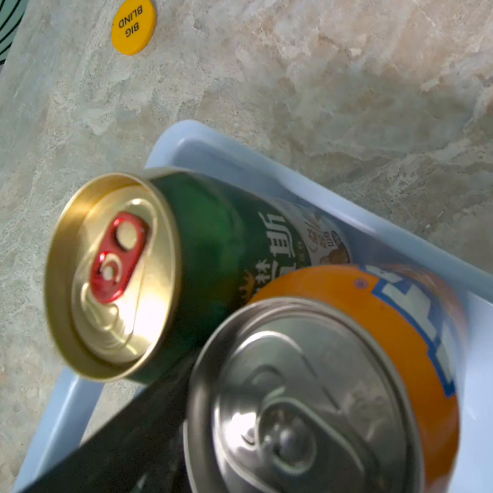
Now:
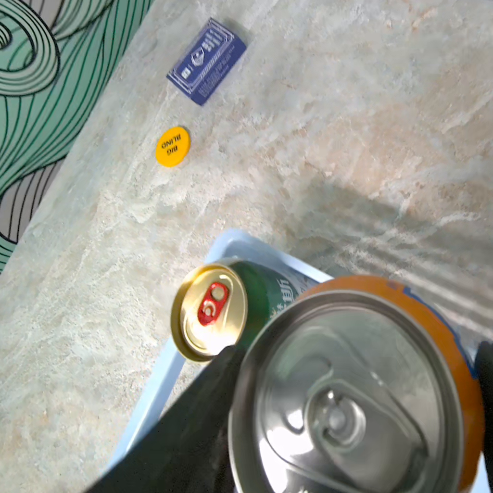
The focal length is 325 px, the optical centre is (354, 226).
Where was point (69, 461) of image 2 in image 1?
[30, 430]
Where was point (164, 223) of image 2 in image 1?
[126, 134]
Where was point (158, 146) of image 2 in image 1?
[115, 25]
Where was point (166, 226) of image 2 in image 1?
[128, 139]
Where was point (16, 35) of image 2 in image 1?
out of view
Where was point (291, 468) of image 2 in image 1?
moved
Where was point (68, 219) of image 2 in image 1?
[17, 131]
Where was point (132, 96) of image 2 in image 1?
out of view
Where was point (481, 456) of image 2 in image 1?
on the gripper
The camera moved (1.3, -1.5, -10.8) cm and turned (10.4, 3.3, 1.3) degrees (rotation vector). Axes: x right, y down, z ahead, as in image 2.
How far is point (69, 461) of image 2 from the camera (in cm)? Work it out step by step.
Same point in image 1: (30, 430)
Lens distortion: small, but non-square pixels can throw off triangulation
Depth ≈ 32.1 cm
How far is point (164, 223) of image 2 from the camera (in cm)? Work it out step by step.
Same point in image 1: (126, 134)
Lens distortion: small, but non-square pixels can throw off triangulation
Depth ≈ 37.7 cm
